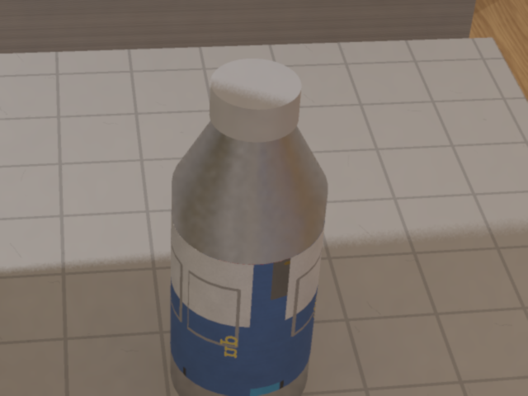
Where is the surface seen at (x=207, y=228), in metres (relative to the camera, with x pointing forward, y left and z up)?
(0.410, 0.019, -0.010)

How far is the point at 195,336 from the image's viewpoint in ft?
1.461

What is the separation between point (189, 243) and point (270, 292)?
33mm

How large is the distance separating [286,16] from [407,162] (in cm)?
18.2

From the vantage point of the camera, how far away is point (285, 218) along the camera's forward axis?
0.409 metres

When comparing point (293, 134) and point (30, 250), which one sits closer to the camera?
point (293, 134)

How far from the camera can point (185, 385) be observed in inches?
18.40

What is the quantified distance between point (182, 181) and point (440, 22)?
0.388 metres

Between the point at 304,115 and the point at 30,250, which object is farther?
the point at 304,115

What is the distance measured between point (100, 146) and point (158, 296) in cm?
11.0

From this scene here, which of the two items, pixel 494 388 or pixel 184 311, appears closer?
pixel 184 311

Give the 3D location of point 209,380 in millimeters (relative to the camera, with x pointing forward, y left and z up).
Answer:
(455, 20, -68)

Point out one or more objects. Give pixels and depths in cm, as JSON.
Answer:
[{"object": "bottle", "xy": [246, 240], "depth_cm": 40.9}]

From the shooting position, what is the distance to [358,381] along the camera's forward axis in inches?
19.16

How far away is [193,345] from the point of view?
449mm

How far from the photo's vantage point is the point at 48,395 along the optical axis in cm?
47.2

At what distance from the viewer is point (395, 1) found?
29.53 inches

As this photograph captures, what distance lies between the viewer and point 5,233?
0.544 meters
